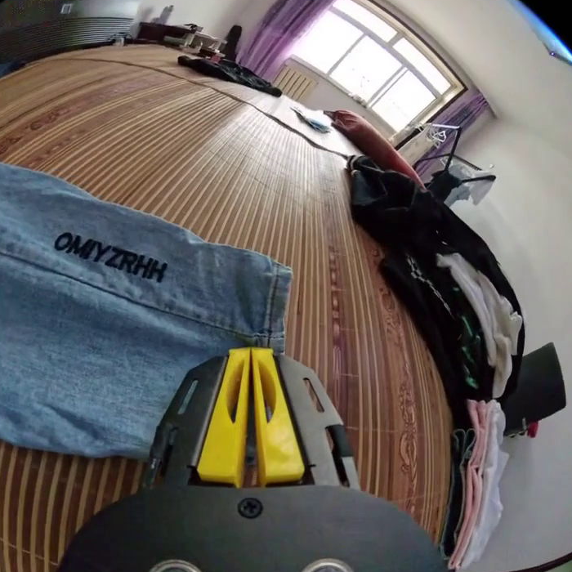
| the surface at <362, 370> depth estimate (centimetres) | 29.0 |
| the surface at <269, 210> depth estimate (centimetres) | 38.6 |
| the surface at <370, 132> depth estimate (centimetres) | 119.2 |
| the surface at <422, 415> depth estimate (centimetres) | 29.8 |
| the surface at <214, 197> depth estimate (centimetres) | 32.9 |
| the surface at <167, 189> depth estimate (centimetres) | 28.3 |
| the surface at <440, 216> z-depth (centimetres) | 57.7 |
